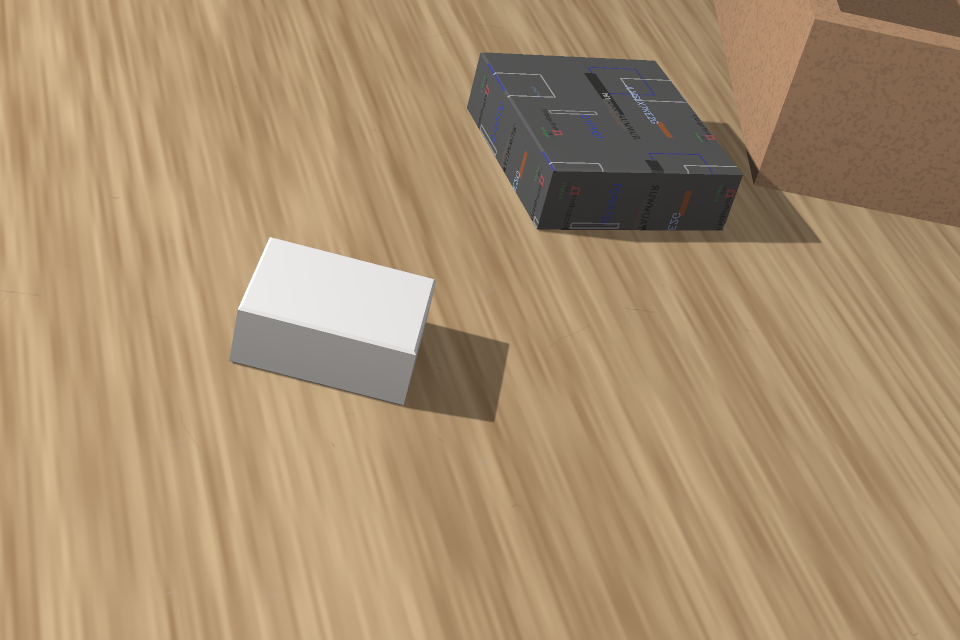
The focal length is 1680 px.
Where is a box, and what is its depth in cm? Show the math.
Position in the image: (601, 144)
Edges: (485, 139), (724, 151)
Span in the image = √((724 − 485)² + (151 − 139)²) = 239 px
Actual span ≈ 9.2 cm
Depth = focal length × actual span ÷ span in the image = 1680 × 9.2 ÷ 239 = 64.7 cm
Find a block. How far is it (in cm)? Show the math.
Position in the image: (332, 321)
Edges: (243, 297), (419, 342)
Span in the image = √((419 − 243)² + (342 − 297)²) = 182 px
Actual span ≈ 5.5 cm
Depth = focal length × actual span ÷ span in the image = 1680 × 5.5 ÷ 182 = 50.8 cm
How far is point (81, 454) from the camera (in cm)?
46.6
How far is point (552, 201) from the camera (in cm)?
60.7
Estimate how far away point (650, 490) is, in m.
0.508
